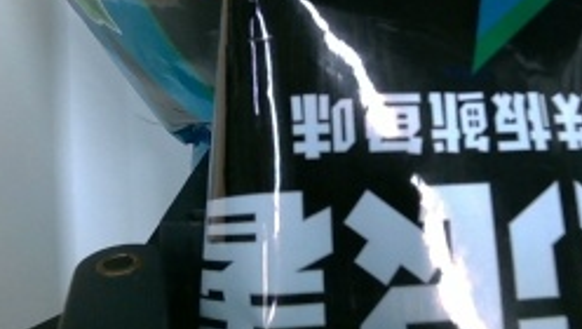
<question>depth of the bag at (407, 139)
I need it in centimeters. A rough figure will do.</question>
<answer>6 cm</answer>
<question>How much farther from the viewer is the point at (52, 238) than the point at (463, 22), in centimeters? A rough figure will do.</question>
<answer>9 cm</answer>
<question>How much is the distance from the point at (45, 175) to the point at (463, 22), in centimeters? A rough figure will do.</question>
<answer>13 cm</answer>
<question>In terms of depth, which comes first from the camera: the point at (233, 153) or the point at (22, 34)?</question>
<answer>the point at (233, 153)</answer>
<question>Which one is less deep in the scene, the point at (45, 175) or the point at (414, 125)?</question>
<answer>the point at (414, 125)</answer>
<question>How far is the point at (52, 238) from the bag at (407, 139), in centimeters? A rough figure will do.</question>
<answer>13 cm</answer>
<question>Compute the depth of the point at (390, 90) in camera coordinates. I need it in centimeters. A rough figure will do.</question>
<answer>6 cm</answer>
